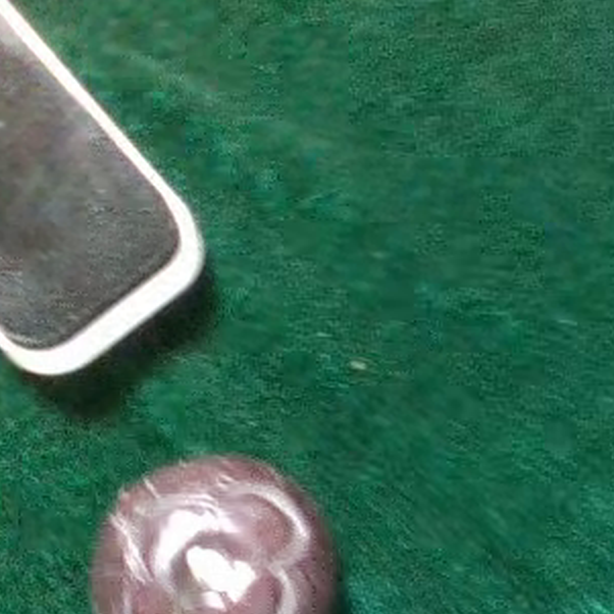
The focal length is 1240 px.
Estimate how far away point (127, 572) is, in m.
0.286
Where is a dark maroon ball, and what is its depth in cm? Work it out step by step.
Pixel: (215, 557)
Opposite edges: (92, 576), (335, 576)
Size in pixels = 335 - 92 = 243 px
Physical size ≈ 5.6 cm
Depth = focal length · physical size / size in pixels = 1240 · 5.6 / 243 = 28.6 cm
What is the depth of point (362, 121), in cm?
36.5
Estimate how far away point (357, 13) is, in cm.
37.1
